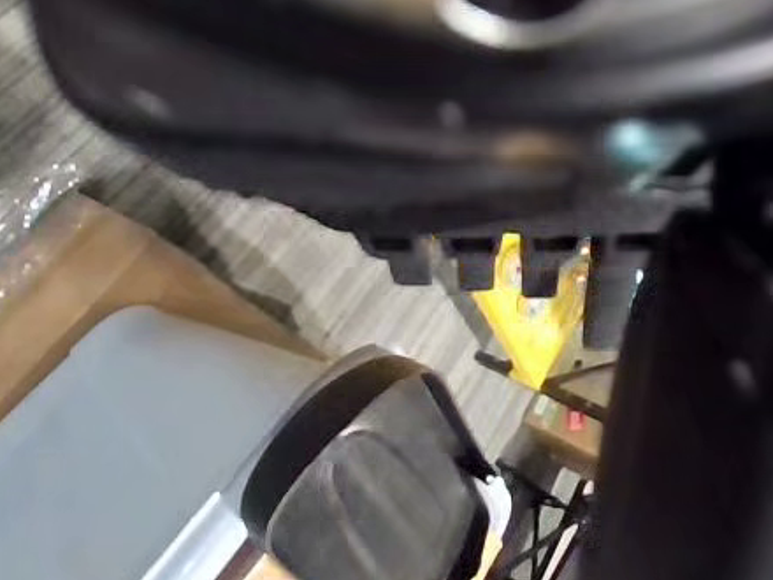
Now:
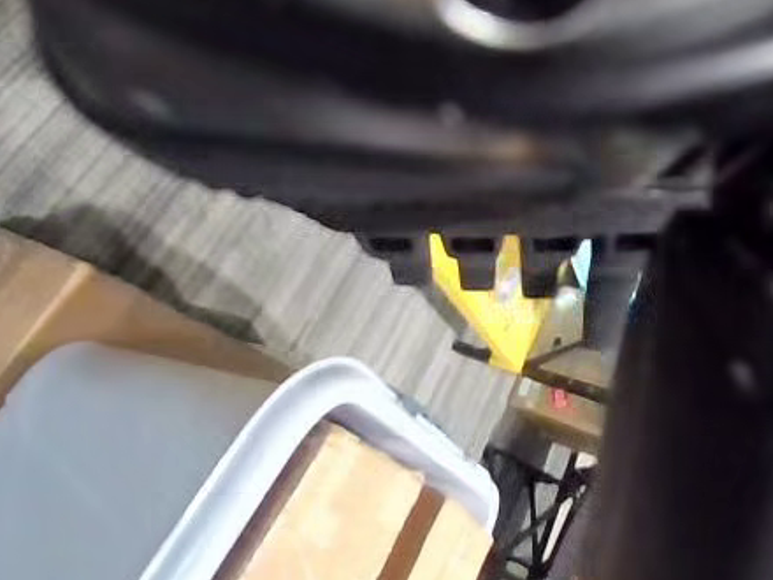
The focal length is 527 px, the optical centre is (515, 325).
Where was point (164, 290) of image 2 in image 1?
[218, 269]
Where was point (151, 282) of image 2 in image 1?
[208, 259]
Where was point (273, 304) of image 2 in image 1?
[312, 294]
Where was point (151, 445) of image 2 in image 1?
[203, 405]
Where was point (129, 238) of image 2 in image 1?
[192, 216]
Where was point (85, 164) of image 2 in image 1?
hidden
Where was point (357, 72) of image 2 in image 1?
on the gripper
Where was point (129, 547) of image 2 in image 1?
[173, 494]
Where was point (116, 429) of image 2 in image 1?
[171, 387]
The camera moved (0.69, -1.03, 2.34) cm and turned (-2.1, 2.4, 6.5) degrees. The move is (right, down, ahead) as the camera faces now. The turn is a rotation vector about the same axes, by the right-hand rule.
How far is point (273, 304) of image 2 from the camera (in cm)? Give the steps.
Match in image 1: (312, 294)
Lens distortion: small
With the camera's turn undone = (312, 294) rotated by (2.1, -2.4, -6.5) degrees = (282, 299)
Disparity in x = 282 - 273 = 9 px, too small to triangulate
Depth by eye ~ 90.9 cm
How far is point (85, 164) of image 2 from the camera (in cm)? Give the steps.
Match in image 1: hidden, so can't triangulate
Depth by eye ~ 61.7 cm
